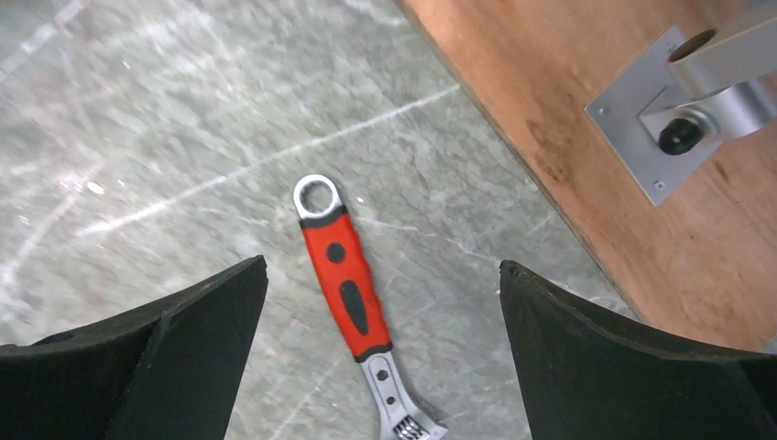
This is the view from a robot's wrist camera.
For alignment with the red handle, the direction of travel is left.
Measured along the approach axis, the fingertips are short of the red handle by seven centimetres.
